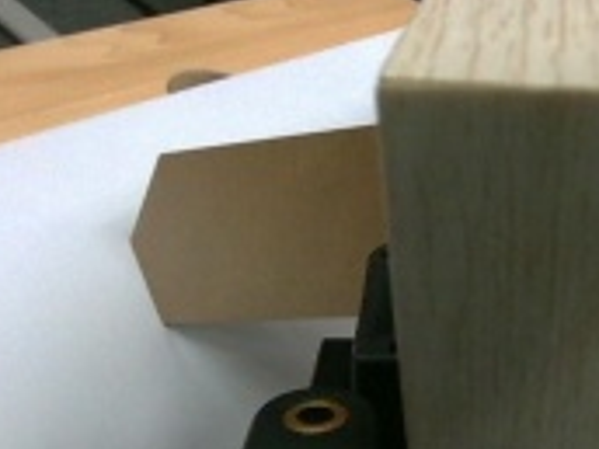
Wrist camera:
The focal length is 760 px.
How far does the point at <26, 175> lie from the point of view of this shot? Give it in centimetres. 33.2cm
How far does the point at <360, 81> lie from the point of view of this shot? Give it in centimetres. 45.2cm
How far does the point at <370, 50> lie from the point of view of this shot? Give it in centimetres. 48.8cm
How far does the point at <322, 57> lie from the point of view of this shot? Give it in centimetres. 46.7cm
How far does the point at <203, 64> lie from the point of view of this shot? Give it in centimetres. 47.3cm
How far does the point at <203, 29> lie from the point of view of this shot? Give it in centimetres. 50.8cm
